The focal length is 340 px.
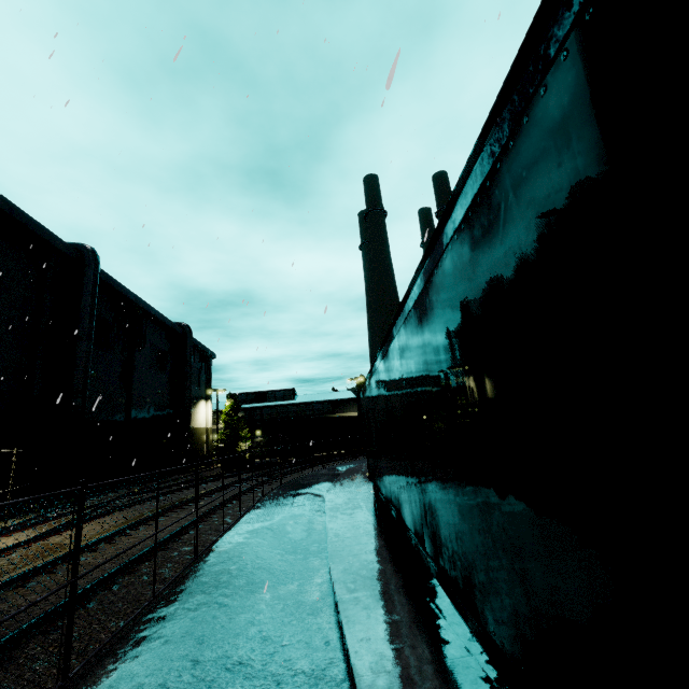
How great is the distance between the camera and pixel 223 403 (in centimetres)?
6081

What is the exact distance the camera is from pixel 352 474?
20.2 meters

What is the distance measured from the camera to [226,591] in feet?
20.2

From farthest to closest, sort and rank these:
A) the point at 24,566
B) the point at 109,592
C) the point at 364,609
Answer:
1. the point at 24,566
2. the point at 109,592
3. the point at 364,609

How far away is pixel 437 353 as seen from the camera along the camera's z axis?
277cm

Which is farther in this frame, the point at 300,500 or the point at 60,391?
the point at 60,391

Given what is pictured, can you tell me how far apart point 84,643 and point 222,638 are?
1806 mm

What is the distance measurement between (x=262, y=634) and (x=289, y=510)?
24.8ft

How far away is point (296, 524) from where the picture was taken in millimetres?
10805

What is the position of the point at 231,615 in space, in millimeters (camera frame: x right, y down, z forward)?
(-1785, 4295, 5465)

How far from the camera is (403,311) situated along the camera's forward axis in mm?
3854

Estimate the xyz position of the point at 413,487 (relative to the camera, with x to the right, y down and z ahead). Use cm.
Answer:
(84, 172, 416)

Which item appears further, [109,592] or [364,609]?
[109,592]

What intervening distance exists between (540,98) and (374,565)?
22.9ft

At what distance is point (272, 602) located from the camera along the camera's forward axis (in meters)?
6.15

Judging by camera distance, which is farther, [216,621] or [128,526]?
[128,526]

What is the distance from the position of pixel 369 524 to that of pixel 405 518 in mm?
4621

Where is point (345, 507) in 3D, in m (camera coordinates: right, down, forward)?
(0.02, 5.40, 11.40)

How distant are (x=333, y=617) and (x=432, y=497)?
3.77 metres

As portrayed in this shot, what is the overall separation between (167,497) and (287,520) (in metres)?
10.3

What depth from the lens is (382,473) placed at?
23.7 ft

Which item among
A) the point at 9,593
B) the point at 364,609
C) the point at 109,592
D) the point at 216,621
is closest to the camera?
the point at 364,609

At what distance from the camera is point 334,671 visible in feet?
14.0
